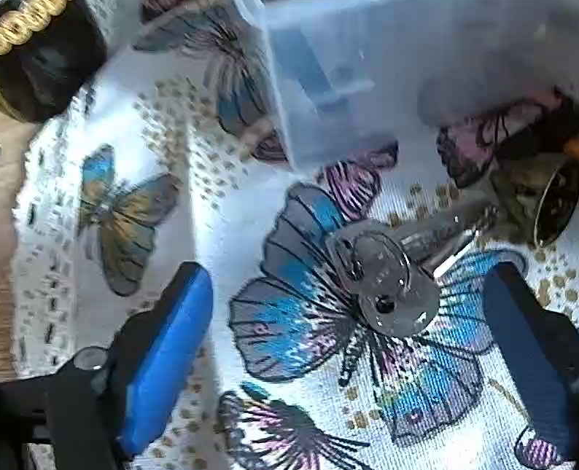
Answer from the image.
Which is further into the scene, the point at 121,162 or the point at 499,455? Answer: point at 121,162
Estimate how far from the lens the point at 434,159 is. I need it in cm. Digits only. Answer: 16.0
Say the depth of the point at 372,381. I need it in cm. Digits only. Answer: 12.6
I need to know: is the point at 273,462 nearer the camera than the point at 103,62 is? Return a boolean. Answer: true
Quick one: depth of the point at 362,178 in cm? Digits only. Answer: 15.9
